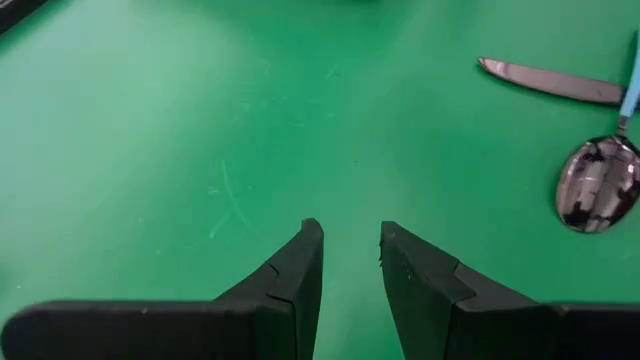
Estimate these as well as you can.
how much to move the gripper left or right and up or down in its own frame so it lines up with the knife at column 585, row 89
155 mm to the right and 43 mm up
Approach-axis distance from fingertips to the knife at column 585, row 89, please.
115 mm
